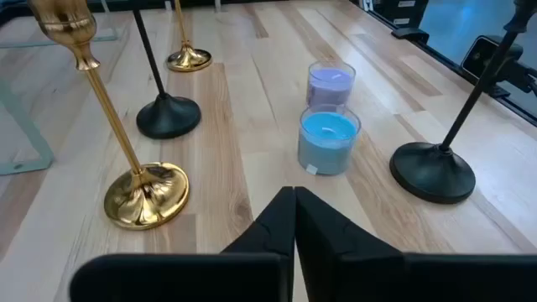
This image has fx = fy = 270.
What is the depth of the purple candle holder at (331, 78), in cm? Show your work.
Real size ≈ 4.8 cm
Edge pixels: (308, 83), (352, 83)
Size in the image = 352 - 308 = 44 px
Depth = focal length × real size / size in the image = 270 × 4.8 / 44 = 29.5 cm
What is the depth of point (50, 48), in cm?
45.2
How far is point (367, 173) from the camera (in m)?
0.252
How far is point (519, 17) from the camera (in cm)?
15.4
